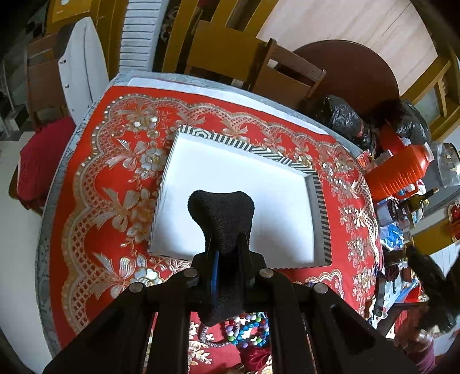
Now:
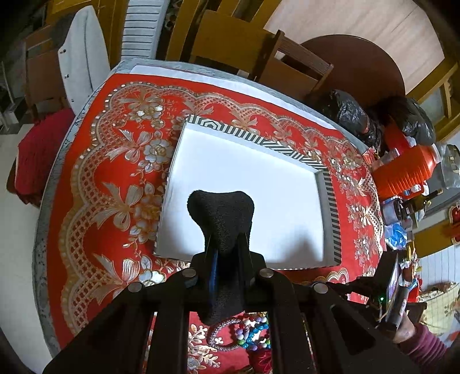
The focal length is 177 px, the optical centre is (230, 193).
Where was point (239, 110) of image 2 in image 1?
[230, 119]
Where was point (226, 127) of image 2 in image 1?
[216, 136]
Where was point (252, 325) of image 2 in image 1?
[242, 323]
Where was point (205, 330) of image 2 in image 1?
[197, 326]
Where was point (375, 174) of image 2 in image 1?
[369, 176]
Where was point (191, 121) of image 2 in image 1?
[183, 131]
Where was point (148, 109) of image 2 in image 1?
[144, 120]
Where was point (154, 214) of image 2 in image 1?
[149, 217]
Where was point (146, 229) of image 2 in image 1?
[141, 230]
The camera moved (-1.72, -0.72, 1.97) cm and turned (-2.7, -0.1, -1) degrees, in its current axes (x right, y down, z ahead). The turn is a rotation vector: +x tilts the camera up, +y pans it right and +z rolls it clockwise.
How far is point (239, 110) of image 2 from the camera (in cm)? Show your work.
Match in image 1: (230, 119)
Lens distortion: too large to triangulate
Estimated depth ≈ 38.8 cm
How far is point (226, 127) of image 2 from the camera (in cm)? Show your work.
Match in image 1: (216, 136)
Lens distortion: small
Without the rotation = (216, 136) rotated by (2.7, 0.1, 1) degrees = (217, 126)
Disparity in x = 217 - 226 = -9 px, too small to triangulate
Estimated depth ≈ 30.1 cm
